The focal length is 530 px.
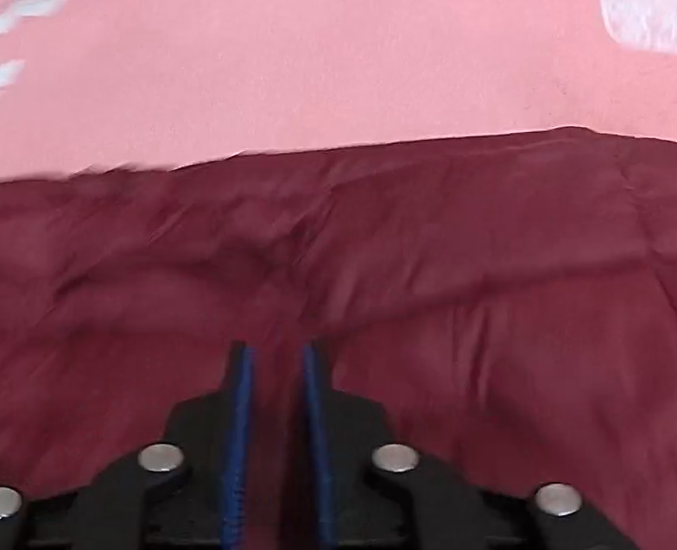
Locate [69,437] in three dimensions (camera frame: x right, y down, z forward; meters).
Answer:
(-0.070, 0.045, 0.124)

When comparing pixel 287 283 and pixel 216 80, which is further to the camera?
pixel 216 80

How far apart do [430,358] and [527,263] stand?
4.2cm

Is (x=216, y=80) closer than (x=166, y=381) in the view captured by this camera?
No

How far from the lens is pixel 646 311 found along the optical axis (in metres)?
0.13

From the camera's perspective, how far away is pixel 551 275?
0.14 m

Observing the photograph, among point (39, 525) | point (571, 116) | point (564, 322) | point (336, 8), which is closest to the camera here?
point (39, 525)

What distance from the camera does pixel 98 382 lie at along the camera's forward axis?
13.7 centimetres

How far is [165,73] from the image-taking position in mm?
333

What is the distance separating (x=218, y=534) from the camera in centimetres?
7.0

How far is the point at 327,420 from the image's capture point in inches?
3.81

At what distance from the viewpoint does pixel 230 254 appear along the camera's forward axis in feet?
0.55

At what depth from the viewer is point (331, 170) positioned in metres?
0.19

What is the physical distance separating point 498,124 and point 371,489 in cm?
22.6

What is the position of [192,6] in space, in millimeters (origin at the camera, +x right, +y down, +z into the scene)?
(-116, -217, 381)

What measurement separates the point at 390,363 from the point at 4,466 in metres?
0.11

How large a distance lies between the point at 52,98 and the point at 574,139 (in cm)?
34.7

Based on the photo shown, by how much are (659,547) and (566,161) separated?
0.426 ft

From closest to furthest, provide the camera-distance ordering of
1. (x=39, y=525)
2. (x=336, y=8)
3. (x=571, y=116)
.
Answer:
(x=39, y=525), (x=571, y=116), (x=336, y=8)

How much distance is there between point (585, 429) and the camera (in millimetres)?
113

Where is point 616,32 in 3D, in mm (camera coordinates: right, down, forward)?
(201, -162, 311)

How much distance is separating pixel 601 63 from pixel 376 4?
16.4cm
